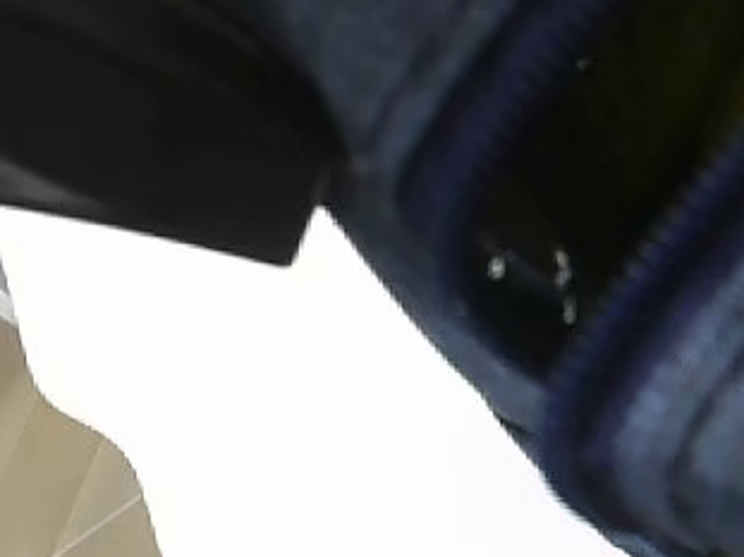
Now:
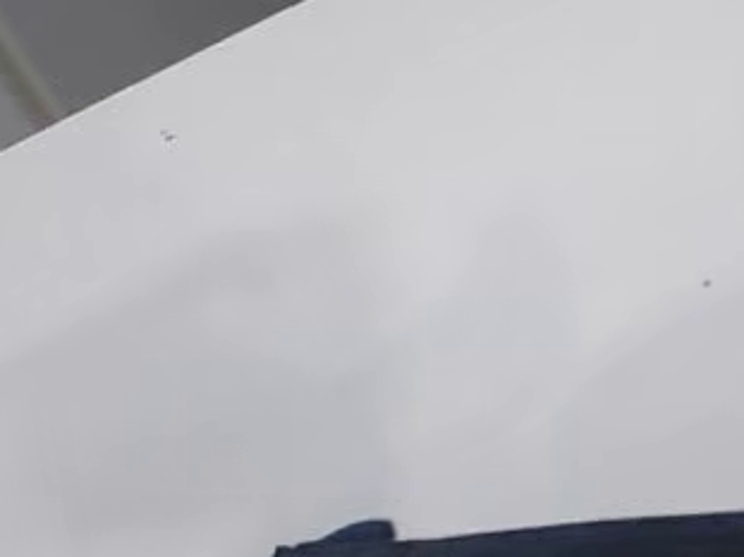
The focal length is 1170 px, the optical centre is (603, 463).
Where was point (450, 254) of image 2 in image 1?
out of view
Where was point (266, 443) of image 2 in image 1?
out of view
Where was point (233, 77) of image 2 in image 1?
out of view
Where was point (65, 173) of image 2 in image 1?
out of view
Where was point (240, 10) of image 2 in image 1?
out of view
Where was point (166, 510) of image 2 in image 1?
out of view
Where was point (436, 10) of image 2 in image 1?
out of view
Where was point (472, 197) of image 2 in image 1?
out of view
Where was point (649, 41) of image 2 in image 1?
out of view
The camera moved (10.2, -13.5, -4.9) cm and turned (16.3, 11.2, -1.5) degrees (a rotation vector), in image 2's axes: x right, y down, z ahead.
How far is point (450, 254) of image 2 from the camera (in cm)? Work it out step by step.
In image 1: out of view, so can't triangulate
Depth by eye ≈ 52.8 cm
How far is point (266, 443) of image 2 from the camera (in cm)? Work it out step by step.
In image 1: out of view, so can't triangulate
Depth by eye ≈ 48.0 cm
